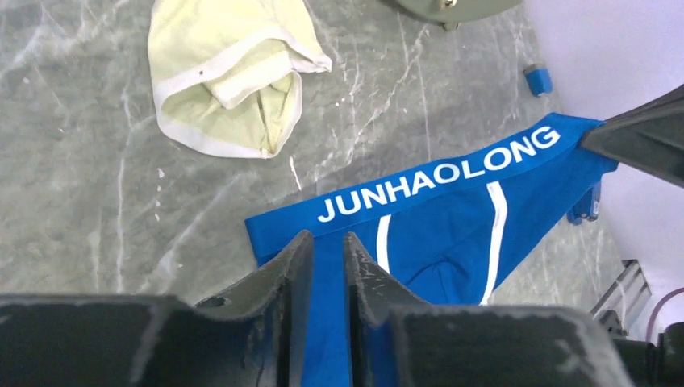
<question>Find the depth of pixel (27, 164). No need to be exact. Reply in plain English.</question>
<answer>Pixel (27, 164) appears at a camera distance of 20 centimeters.</answer>
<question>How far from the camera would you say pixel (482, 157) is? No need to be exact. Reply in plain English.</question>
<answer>In this image, the depth of pixel (482, 157) is roughly 27 centimeters.</answer>
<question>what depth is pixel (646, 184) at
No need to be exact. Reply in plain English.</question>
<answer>The range from the camera to pixel (646, 184) is 63 centimeters.</answer>
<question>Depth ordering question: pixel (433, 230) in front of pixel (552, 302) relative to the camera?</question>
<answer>yep</answer>
